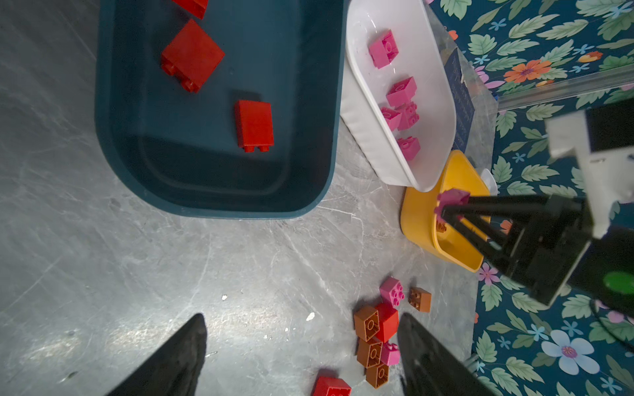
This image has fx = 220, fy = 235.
- What's the horizontal offset of the yellow bin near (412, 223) from the tool tip in this view, in mm?
- right by 171 millimetres
- Give the along-axis distance from the fingertip plane to the red lego near (192, 55). Report lengths in mm.
- 143 millimetres
- Estimate the straight-line distance from the gripper tips to the pink brick near (401, 92). Report lengths in mm.
- 333 millimetres
- Does the red lego near (192, 55) appear on the left or right relative to the tool tip?
- left
- How far does the TCP still need to travel forward to reach the level of the yellow bin, in mm?
- 243 millimetres
